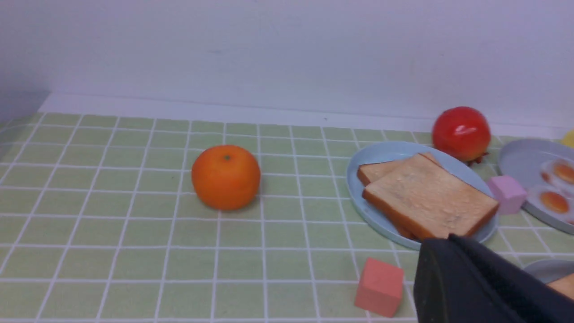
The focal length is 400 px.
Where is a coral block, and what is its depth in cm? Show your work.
Location: (380, 286)
Endpoints: (359, 281), (401, 294)
Span in the image = √((401 − 359)² + (294 − 281)²) = 44 px
True span ≈ 3.9 cm
Distance from the camera = focal length × true span / span in the image = 400 × 3.9 / 44 = 35.5 cm
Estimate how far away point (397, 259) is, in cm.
43.7
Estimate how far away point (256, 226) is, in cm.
44.8
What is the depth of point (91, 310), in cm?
35.4
